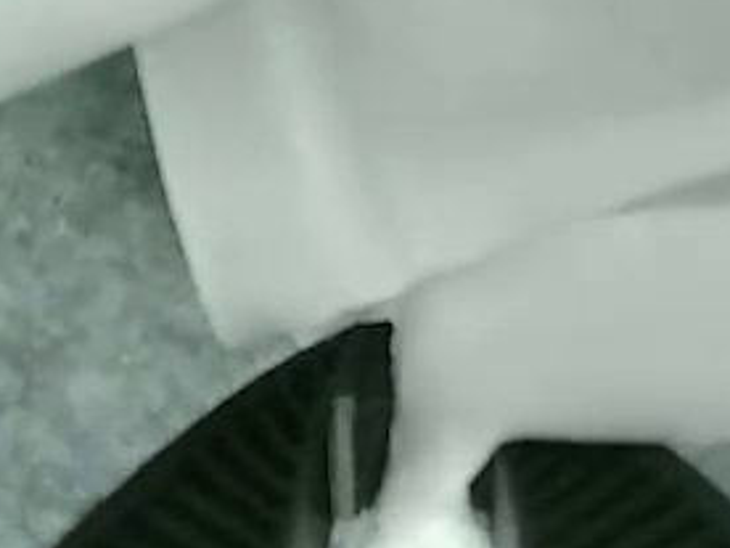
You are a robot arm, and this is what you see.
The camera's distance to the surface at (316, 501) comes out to 111 mm.
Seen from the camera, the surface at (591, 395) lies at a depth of 116 mm.
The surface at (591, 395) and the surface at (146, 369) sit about 49 mm from each other.
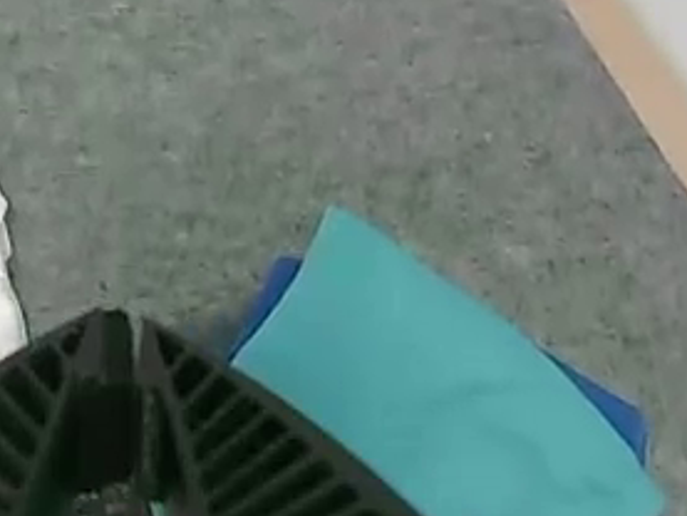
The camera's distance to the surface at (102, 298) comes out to 424 mm.
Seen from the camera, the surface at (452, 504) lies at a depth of 358 mm.
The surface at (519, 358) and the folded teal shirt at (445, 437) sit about 42 mm from each other.
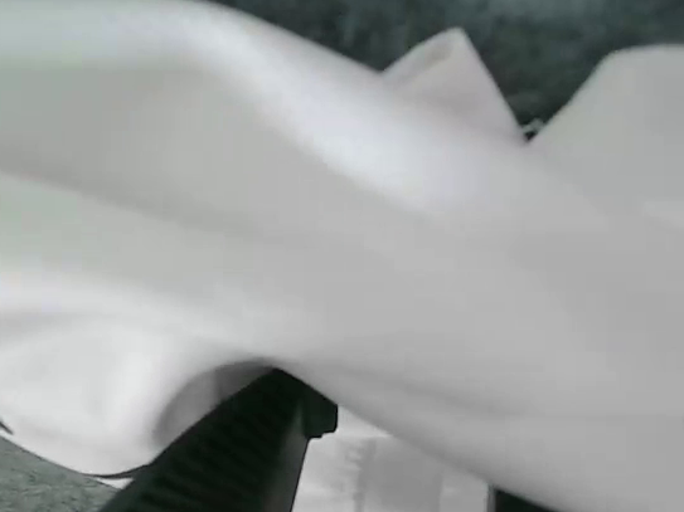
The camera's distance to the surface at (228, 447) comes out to 96 mm.
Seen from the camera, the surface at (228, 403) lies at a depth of 106 mm.
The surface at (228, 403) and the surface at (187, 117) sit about 51 mm from each other.
